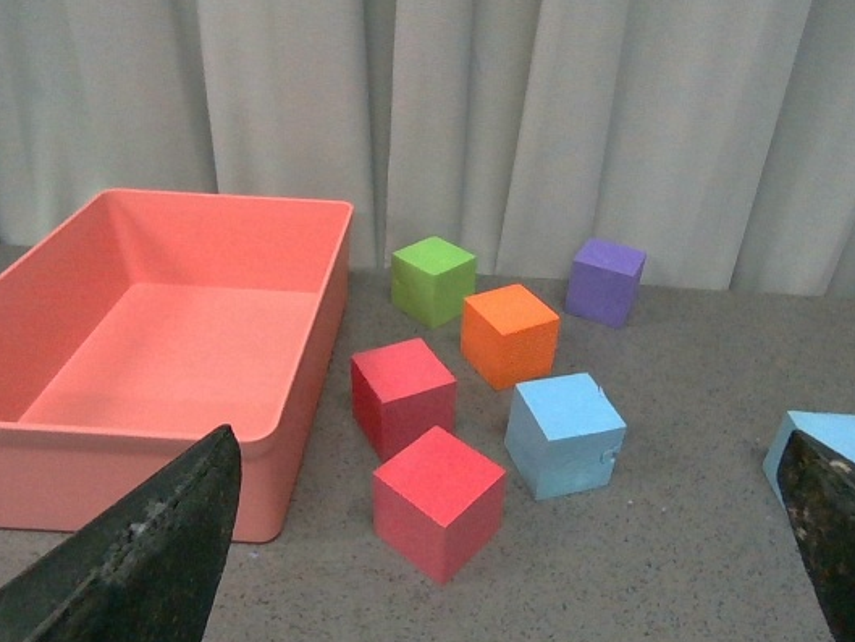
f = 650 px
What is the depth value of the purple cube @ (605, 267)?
63.0 cm.

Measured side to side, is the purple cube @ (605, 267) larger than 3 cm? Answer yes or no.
Yes.

